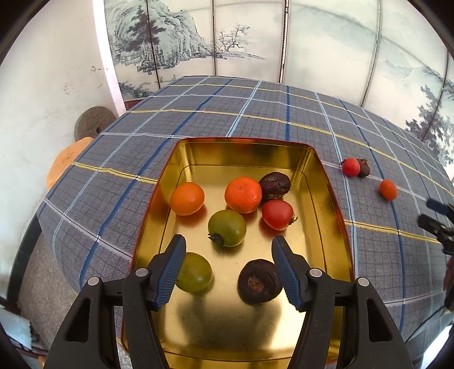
Prompt: Would you say the small red tomato at pixel (278, 214) is narrower than 1 centimetre?
Response: no

Prompt: In this photo, would you say the dark brown wrinkled fruit at pixel (259, 282) is down or up from the small red tomato at pixel (278, 214)?
Response: down

